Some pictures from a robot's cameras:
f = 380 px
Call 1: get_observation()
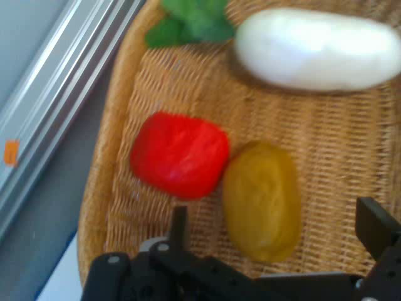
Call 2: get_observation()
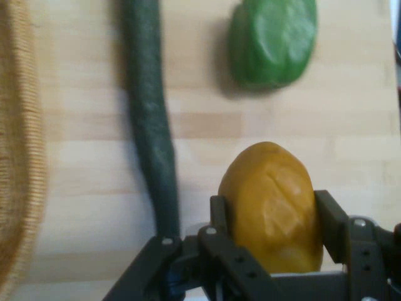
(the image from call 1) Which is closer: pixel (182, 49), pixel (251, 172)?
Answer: Pixel (251, 172).
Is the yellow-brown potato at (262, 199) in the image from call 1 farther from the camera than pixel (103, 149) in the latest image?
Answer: Nope.
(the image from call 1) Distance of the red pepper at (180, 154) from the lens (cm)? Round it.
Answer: 28 cm.
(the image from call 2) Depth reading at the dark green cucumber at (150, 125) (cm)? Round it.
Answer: 31 cm.
